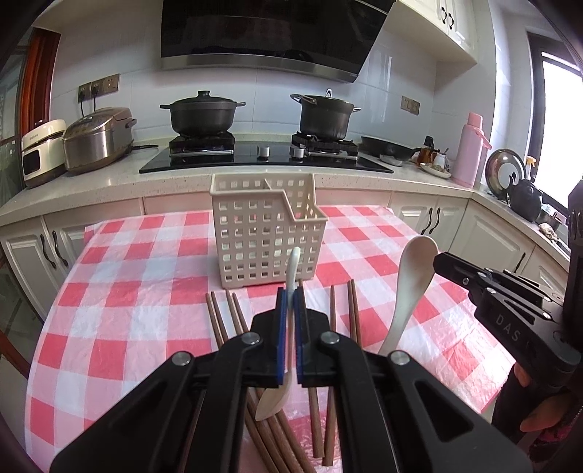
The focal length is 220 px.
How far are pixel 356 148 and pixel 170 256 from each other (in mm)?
724

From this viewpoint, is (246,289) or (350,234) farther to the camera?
(350,234)

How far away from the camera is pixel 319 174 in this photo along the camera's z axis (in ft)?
1.802

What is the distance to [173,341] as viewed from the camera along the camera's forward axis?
0.221 metres

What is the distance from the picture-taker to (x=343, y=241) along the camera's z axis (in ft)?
1.496

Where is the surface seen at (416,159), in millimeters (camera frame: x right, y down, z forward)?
(752, -480, 1135)

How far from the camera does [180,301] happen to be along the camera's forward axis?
277 mm

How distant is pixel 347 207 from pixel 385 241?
0.182m

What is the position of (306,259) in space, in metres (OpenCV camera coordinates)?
(0.023, 0.028, 0.319)

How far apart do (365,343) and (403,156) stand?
3.374 feet

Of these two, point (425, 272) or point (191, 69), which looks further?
point (191, 69)

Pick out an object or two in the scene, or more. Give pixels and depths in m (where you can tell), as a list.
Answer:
- rice cooker (96, 138)
- cream slotted utensil basket (267, 233): 0.277 m
- pink thermos (469, 149): 0.763 m
- white spoon (277, 393)
- stove (262, 153): 0.592 m

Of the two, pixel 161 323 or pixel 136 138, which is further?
pixel 136 138

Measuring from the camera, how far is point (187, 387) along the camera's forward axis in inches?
1.98

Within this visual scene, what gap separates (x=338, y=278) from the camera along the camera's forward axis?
1.160ft

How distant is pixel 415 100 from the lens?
1.095 m

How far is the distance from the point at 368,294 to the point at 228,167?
0.431 meters

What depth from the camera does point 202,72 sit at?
74.9 cm
